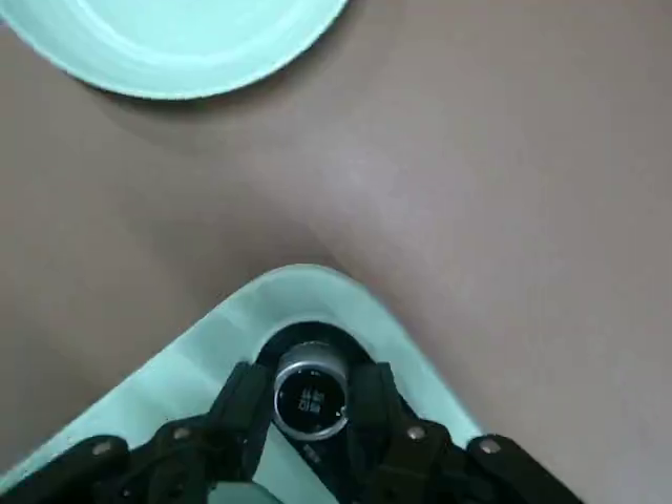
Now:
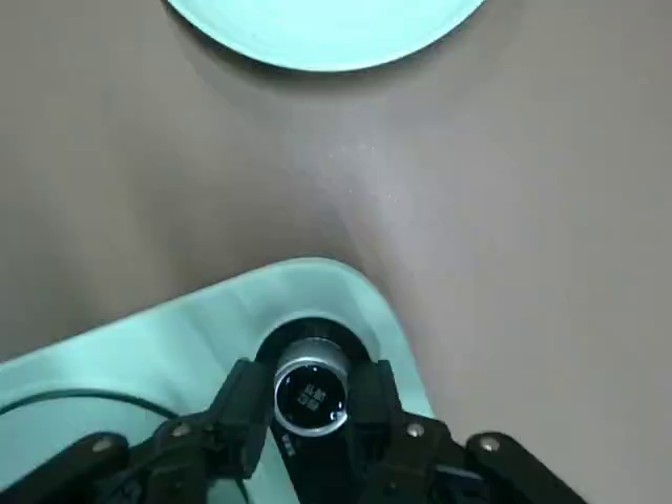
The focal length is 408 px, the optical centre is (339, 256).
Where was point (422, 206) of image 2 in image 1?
[376, 184]
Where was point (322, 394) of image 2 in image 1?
[323, 397]
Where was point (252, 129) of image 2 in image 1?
[192, 165]
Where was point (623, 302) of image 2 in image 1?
[601, 214]
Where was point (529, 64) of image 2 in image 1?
[433, 16]
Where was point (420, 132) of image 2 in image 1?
[350, 115]
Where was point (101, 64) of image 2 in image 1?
[32, 151]
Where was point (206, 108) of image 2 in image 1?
[142, 160]
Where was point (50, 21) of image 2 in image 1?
out of view
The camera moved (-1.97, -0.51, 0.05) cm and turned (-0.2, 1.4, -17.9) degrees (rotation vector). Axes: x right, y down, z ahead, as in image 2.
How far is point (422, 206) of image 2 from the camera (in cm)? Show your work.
Match in image 1: (376, 184)
Lens distortion: small
With the camera's turn undone = (376, 184) rotated by (0.2, -1.4, 17.9) degrees = (387, 196)
Parallax in x = 387 − 422 = -35 px
Pixels from centre = 387 − 339 = 48 px
Depth = (focal length × move right − pixels from centre × move ahead) ÷ parallax = (408 × (-1.97) − 48 × 0.05) ÷ (-35) = (-803.76 − 2.4) ÷ (-35) = -806.16 ÷ (-35) = 23.0 cm
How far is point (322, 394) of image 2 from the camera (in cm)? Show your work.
Match in image 1: (323, 397)
Lens distortion: small
With the camera's turn undone = (323, 397) rotated by (0.2, -1.4, 17.9) degrees = (271, 382)
Parallax in x = 271 − 322 = -51 px
Pixels from centre = 271 − 339 = -68 px
Depth = (focal length × move right − pixels from centre × move ahead) ÷ parallax = (408 × (-1.97) − (-68) × 0.05) ÷ (-51) = (-803.76 − (-3.4)) ÷ (-51) = -800.36 ÷ (-51) = 15.7 cm
